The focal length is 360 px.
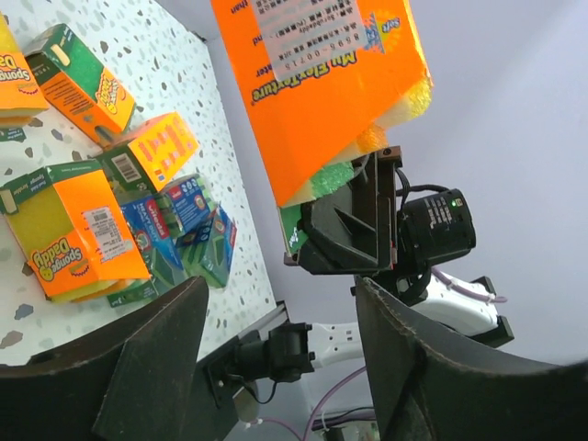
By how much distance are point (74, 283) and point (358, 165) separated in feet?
0.95

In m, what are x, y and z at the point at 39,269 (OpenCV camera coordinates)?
(-0.254, 0.045, 0.344)

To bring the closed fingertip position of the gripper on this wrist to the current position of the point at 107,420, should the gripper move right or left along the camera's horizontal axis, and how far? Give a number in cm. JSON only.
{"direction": "left", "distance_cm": 2.9}

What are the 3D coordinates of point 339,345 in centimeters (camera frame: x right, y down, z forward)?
(6.2, 19.1, 55.8)

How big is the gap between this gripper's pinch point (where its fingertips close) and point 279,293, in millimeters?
799

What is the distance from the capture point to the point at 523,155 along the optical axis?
0.76 meters

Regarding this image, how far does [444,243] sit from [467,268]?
560 millimetres

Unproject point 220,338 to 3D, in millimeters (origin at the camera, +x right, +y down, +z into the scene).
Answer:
(-139, 200, 622)

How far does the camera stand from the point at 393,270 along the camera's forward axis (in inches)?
13.66

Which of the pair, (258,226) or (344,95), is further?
(258,226)

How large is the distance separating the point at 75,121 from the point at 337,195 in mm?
397

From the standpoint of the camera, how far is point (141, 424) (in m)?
0.08

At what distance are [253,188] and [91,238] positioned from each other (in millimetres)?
608

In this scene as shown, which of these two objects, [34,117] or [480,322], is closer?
[34,117]

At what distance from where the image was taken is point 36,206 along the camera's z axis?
0.33 m

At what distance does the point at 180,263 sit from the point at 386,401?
41.6 cm

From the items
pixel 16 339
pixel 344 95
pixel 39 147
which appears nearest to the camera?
pixel 344 95

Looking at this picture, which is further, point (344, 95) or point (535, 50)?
point (535, 50)

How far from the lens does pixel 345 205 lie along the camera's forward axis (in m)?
0.23

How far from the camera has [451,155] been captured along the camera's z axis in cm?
80.4

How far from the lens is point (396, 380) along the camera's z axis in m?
0.09

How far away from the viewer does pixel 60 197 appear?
12.53 inches

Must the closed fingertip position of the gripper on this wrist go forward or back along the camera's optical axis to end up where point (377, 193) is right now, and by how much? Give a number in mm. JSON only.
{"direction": "forward", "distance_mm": 100}

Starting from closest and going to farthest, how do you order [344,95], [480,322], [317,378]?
1. [344,95]
2. [480,322]
3. [317,378]

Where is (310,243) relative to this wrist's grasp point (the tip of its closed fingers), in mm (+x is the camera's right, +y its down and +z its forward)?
(14, -14, 41)

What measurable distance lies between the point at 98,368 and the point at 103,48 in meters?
0.62

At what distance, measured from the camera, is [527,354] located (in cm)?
77.4
